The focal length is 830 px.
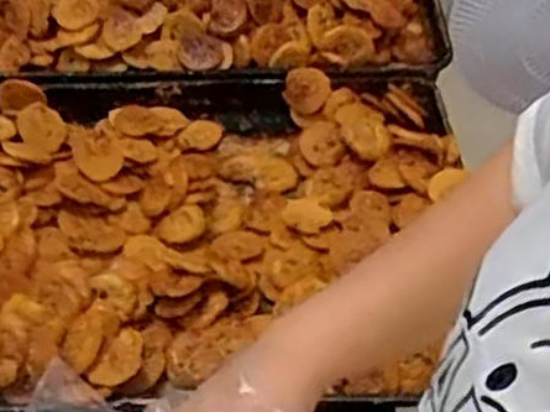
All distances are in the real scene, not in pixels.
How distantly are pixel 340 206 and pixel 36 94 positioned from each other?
0.366 meters

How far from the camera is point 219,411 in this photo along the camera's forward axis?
1.520ft

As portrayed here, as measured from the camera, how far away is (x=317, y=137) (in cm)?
88.0

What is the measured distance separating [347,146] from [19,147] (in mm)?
342

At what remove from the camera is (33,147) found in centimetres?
85.3

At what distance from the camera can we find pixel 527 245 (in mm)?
298

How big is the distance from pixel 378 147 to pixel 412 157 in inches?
1.46

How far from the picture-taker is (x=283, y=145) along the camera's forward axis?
91.8cm

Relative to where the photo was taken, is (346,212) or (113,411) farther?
(346,212)

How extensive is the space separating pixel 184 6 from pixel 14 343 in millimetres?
469

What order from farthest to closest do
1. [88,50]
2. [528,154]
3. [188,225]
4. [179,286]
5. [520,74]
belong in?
[520,74]
[88,50]
[188,225]
[179,286]
[528,154]

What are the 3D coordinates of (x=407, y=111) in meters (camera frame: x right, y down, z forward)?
(0.144, -0.103, 0.923)

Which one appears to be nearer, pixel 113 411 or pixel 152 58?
pixel 113 411

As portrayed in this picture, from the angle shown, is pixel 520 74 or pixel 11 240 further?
pixel 520 74

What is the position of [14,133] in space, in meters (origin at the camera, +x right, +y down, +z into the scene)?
(-0.285, -0.080, 0.882)

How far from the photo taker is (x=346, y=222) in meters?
0.808

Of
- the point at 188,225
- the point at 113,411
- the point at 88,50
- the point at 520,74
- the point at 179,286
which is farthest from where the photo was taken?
the point at 520,74

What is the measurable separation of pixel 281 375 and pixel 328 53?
0.567m

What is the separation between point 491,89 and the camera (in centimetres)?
114.7

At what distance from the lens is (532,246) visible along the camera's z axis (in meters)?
0.296

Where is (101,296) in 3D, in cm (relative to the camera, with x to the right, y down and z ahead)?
(-15.3, 8.0, 71.8)

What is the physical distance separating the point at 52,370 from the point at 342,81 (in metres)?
0.469

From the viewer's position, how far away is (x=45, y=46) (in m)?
0.947
